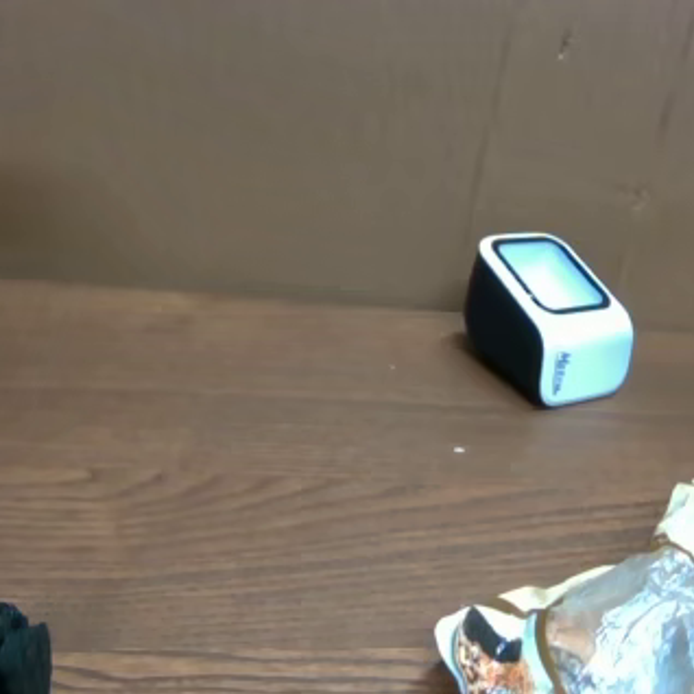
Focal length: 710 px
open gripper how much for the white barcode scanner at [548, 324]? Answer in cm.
About 10.0 centimetres

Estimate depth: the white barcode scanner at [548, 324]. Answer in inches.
About 19.4 inches

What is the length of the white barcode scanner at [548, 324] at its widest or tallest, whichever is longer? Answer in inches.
About 5.7 inches

